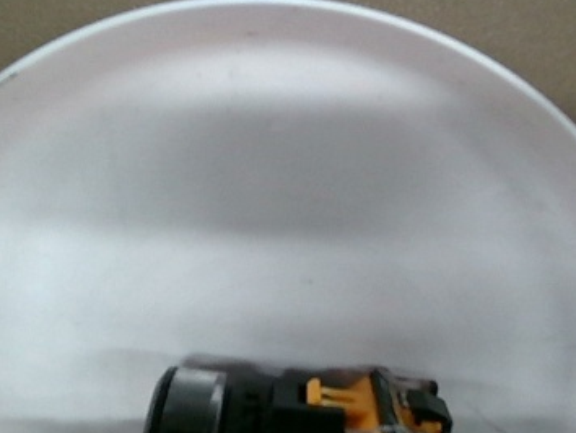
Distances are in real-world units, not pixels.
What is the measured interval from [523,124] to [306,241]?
2.14 inches

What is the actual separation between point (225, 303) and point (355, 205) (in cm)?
3.9

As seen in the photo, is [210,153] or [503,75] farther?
[210,153]

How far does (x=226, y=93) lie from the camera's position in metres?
0.138

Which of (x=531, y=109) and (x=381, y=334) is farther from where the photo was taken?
(x=381, y=334)

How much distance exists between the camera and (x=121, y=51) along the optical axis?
0.130m

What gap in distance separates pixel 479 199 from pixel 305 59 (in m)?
0.049

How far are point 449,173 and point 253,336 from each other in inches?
2.41

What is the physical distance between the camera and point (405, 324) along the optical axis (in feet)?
0.493

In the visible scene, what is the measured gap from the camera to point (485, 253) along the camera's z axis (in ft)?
0.471

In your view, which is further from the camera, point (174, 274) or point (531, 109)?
point (174, 274)

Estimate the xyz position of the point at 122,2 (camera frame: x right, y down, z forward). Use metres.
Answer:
(-0.035, -0.046, 0.141)

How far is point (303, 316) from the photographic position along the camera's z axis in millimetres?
152

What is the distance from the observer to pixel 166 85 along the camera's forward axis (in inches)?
5.39

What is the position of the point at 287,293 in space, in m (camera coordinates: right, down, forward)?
(0.000, 0.019, 0.151)

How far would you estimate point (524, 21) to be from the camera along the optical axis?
0.442 feet

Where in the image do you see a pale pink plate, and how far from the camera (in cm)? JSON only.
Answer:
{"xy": [257, 204], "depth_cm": 14.6}

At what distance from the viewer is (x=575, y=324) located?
0.142 meters
